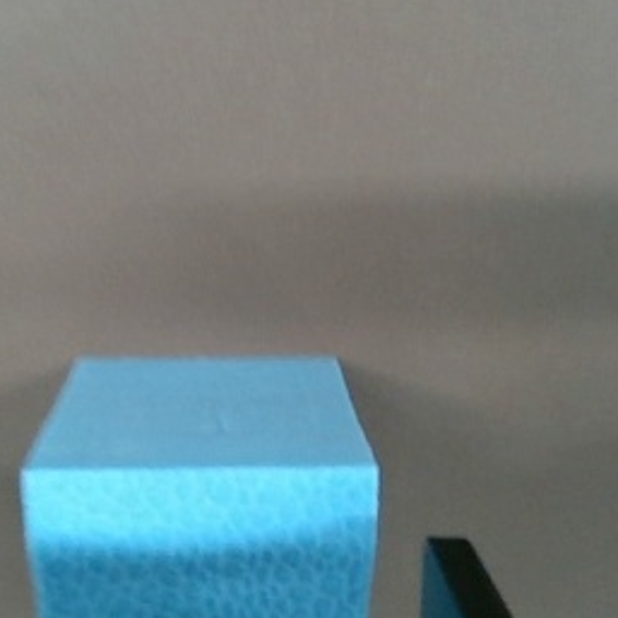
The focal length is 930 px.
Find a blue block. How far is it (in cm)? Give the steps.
Location: (198, 491)
Endpoints: (32, 571), (371, 571)
Apparent span = 371 - 32 = 339 px
Physical span ≈ 5.5 cm
Distance from the camera = focal length * physical span / apparent span = 930 * 5.5 / 339 = 15.1 cm
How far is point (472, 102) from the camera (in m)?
0.202
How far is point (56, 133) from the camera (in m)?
0.203
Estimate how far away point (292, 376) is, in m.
0.199
